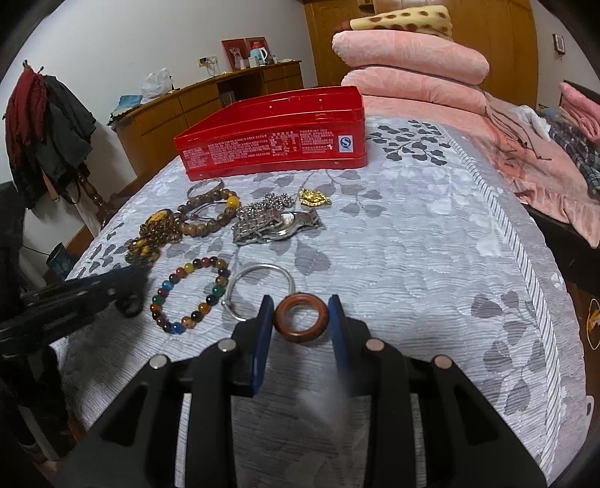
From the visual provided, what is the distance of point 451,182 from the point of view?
201 mm

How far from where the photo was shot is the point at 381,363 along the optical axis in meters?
0.064

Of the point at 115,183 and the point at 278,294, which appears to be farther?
the point at 115,183

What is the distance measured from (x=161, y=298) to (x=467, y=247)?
23.5 centimetres

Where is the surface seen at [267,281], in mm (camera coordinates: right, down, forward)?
(-23, 23, 153)

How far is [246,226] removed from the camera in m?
0.183

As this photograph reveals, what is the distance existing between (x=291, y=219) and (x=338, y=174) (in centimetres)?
9.1

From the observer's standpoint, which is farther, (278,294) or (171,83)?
(171,83)

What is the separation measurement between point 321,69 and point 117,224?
412.4cm

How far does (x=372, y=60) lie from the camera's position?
2.146 feet

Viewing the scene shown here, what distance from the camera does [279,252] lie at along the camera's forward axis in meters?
0.169

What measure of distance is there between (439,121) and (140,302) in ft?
2.675

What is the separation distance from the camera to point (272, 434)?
0.269 ft

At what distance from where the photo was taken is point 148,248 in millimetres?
182

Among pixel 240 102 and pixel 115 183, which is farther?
pixel 115 183

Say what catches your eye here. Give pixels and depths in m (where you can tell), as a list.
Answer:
- metal watch (277,225): 0.176 m
- gold pendant (314,197): 0.206 m
- thin silver bangle (259,289)
- brown wooden ring (300,318)
- multicoloured bead bracelet (187,293)

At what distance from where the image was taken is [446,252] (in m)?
0.142

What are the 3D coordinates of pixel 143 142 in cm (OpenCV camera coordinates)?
(-104.0, -68.0, 113.5)
